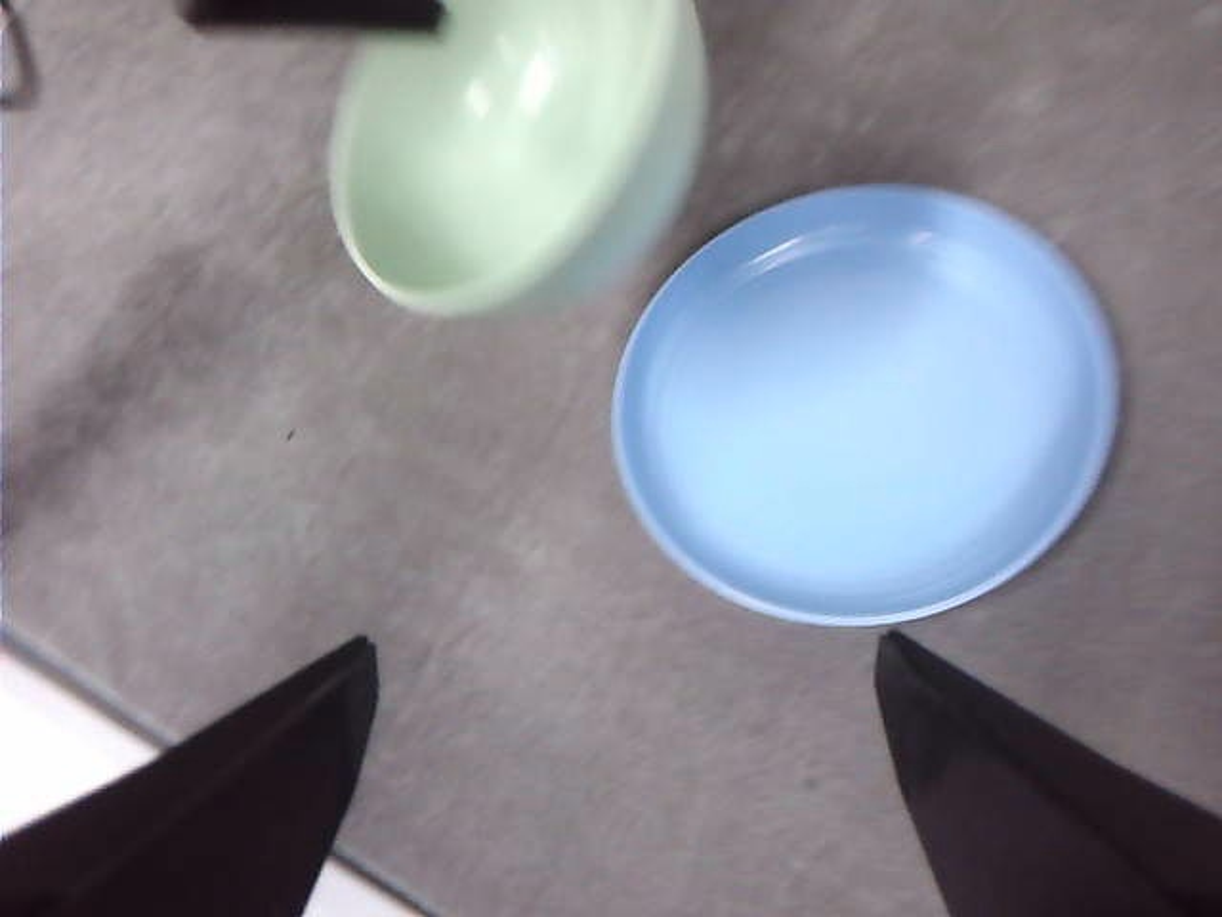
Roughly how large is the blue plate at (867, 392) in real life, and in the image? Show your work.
Real size ≈ 20.2 cm
Edges: (613, 405), (1116, 405)
Apparent size = 1116 - 613 = 503 px
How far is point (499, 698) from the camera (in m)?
0.373
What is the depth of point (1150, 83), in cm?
41.0
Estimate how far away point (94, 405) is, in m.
0.507
